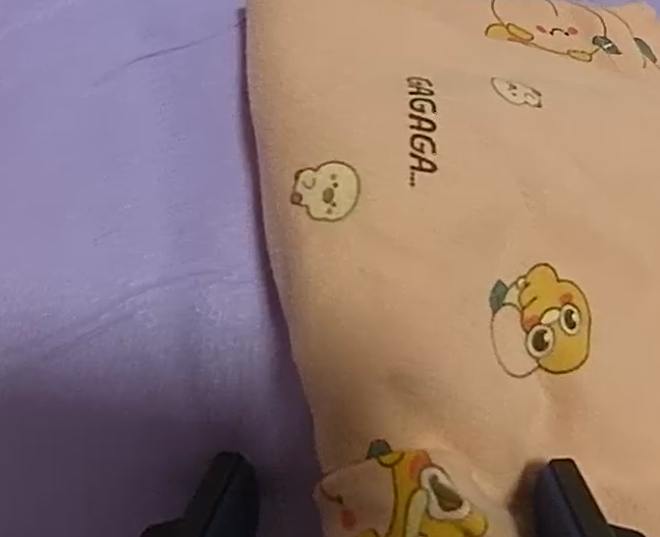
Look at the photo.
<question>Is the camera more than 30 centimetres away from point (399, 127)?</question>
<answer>No.</answer>
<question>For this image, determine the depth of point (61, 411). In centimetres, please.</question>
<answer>10.6 centimetres.</answer>
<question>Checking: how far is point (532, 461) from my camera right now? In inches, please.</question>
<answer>4.2 inches.</answer>
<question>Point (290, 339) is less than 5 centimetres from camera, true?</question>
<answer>No.</answer>
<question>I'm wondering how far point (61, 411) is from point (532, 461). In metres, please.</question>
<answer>0.088 metres.</answer>
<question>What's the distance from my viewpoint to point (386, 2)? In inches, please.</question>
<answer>6.3 inches.</answer>
